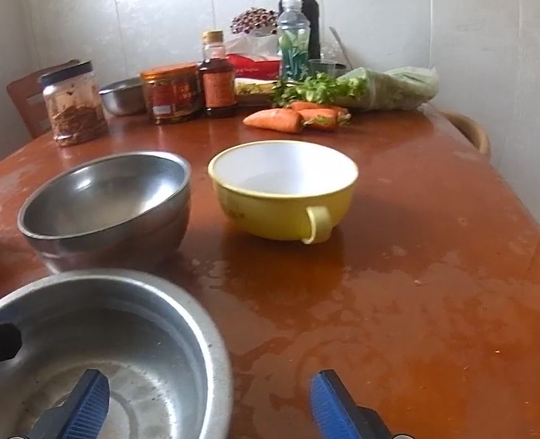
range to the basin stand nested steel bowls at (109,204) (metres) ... 0.232
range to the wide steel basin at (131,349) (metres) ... 0.155
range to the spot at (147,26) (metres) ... 1.149
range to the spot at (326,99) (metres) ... 0.514
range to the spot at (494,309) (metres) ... 0.198
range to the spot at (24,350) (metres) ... 0.138
